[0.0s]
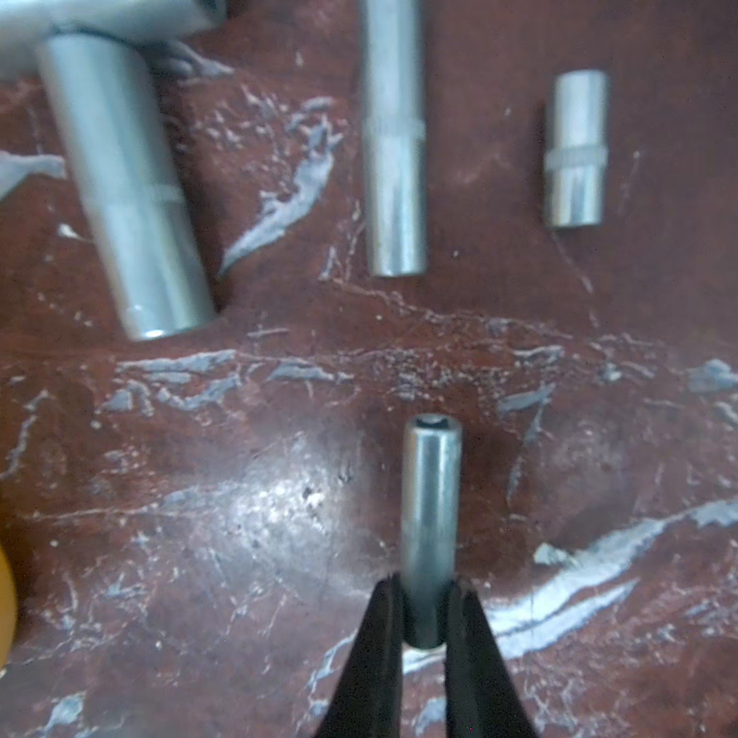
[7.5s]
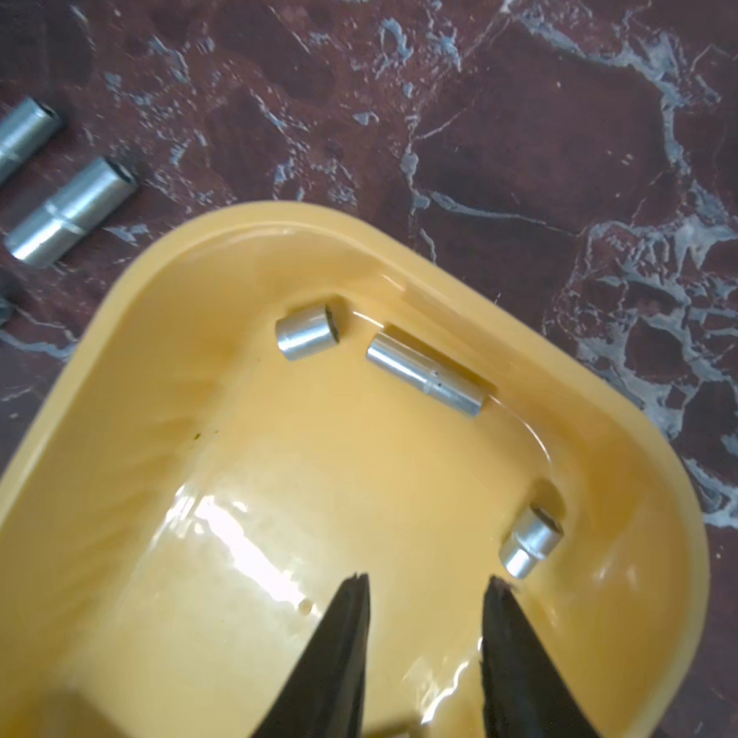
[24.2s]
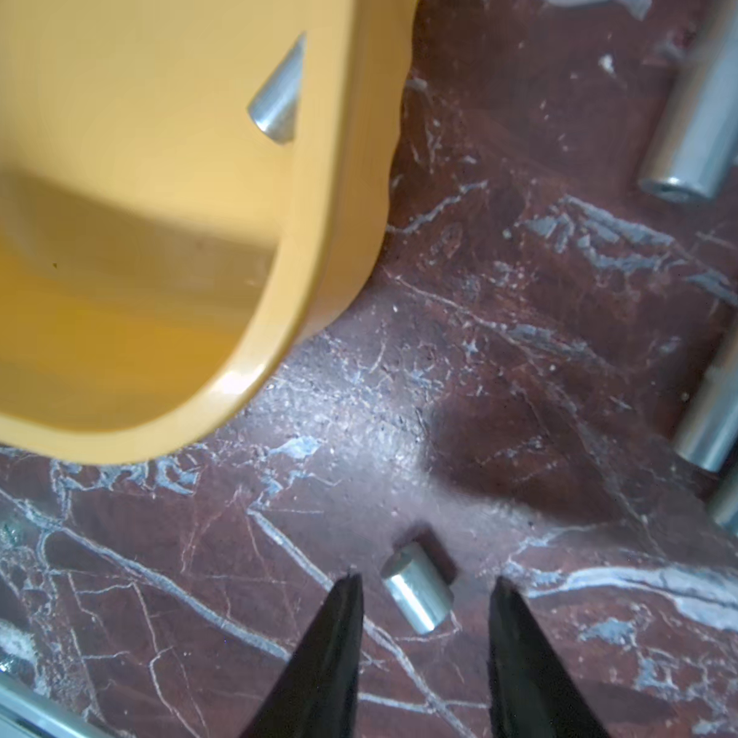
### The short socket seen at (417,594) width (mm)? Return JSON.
{"result_mm": 16}

